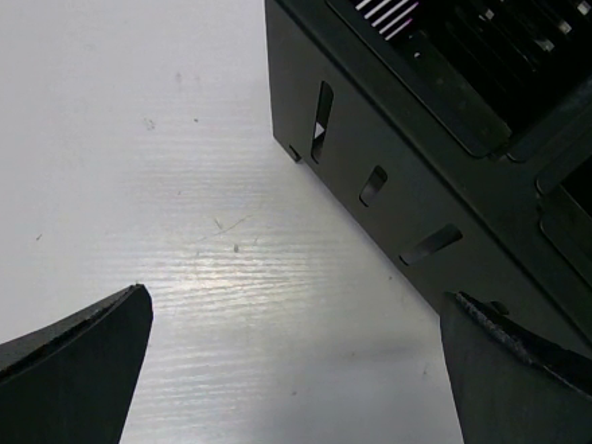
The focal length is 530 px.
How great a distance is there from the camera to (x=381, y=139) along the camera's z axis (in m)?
0.17

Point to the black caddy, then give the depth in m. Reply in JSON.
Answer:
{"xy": [424, 180], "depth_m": 0.161}

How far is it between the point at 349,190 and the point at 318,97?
0.196ft

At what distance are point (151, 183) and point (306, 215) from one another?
0.274 ft

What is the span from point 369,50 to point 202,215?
149mm

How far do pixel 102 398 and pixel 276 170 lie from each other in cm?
18.2

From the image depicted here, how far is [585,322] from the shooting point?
145mm

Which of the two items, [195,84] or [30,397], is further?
[195,84]

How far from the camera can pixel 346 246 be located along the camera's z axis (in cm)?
27.8

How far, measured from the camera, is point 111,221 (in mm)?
278

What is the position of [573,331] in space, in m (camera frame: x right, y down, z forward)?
(0.080, 0.032, 0.148)

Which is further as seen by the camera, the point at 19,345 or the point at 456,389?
the point at 456,389

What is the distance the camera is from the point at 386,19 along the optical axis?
22.3cm

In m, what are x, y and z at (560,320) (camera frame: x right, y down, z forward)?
(0.078, 0.029, 0.150)

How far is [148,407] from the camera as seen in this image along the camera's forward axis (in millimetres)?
262

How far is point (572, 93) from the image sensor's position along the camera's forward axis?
156 mm

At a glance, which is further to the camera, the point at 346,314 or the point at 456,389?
the point at 346,314

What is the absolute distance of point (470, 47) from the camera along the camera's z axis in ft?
0.81
